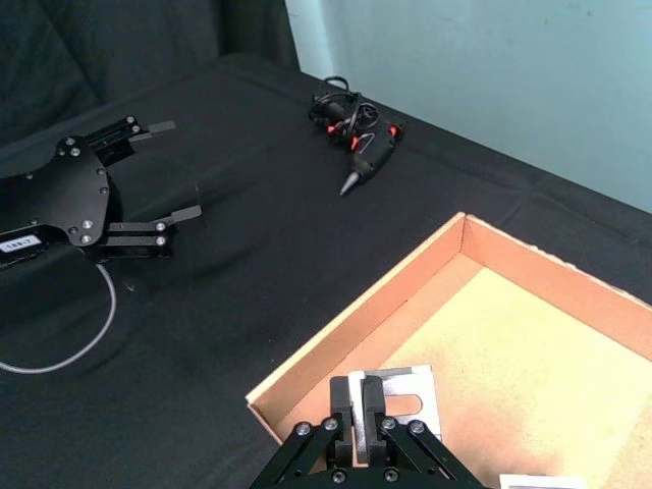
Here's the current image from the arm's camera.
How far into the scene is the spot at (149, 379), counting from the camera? 28.3 centimeters
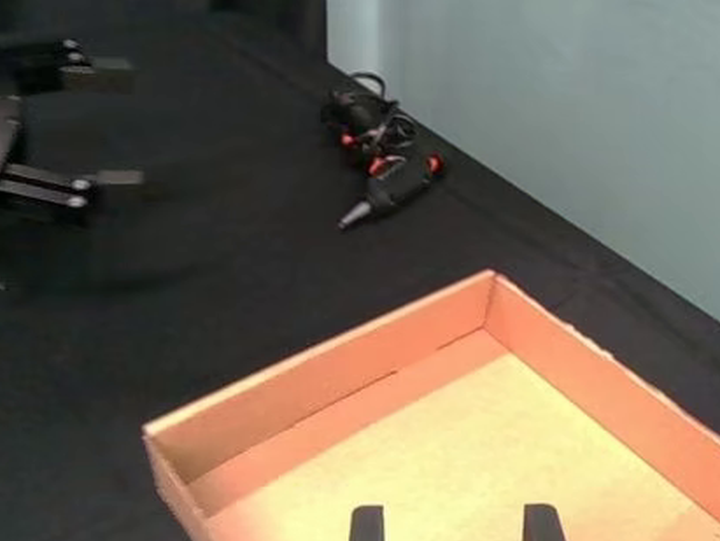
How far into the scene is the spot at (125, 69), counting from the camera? 36.8 centimeters
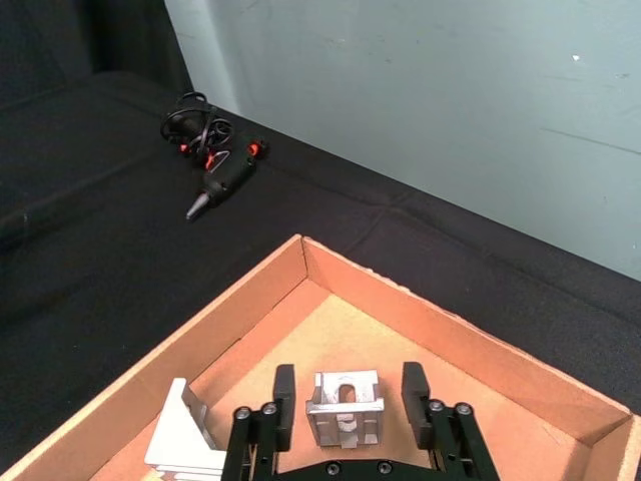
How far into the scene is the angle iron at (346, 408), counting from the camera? 17.3 centimeters
